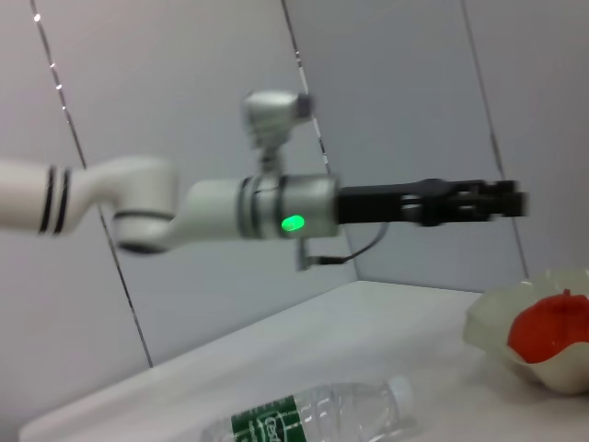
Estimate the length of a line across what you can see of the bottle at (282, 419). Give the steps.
True size ~ 16.9 cm
Opposite edges: (206, 428), (411, 406)
Apparent size = sqrt((411 - 206)**2 + (428 - 406)**2) = 206 px
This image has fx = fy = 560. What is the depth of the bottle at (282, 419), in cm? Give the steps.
Depth = focal length * true size / apparent size = 560 * 16.9 / 206 = 45.9 cm
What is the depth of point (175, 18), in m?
0.91
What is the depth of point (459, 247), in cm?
78.4
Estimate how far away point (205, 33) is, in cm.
92.8
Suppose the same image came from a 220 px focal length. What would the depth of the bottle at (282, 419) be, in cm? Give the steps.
Depth = focal length * true size / apparent size = 220 * 16.9 / 206 = 18.0 cm
